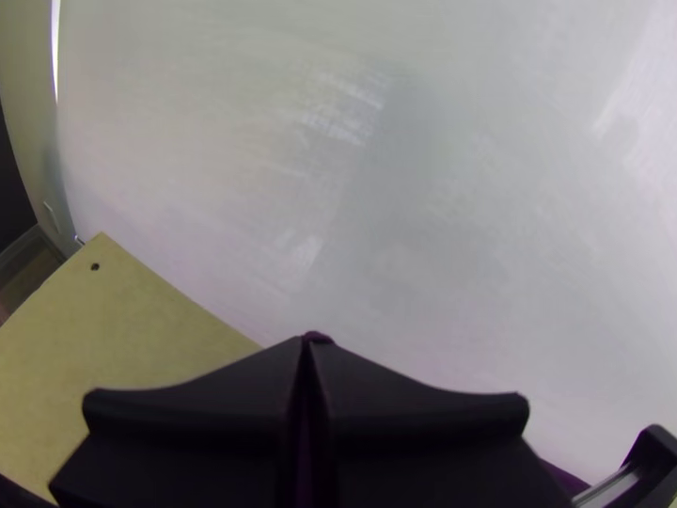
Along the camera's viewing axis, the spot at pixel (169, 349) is 0.173 meters out.
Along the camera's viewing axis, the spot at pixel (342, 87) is 0.203 meters out.
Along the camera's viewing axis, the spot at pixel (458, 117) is 0.187 meters out.
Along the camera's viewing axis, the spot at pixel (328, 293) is 0.326 meters out.
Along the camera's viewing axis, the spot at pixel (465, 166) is 0.204 meters out.
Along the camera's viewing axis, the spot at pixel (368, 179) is 0.239 meters out.
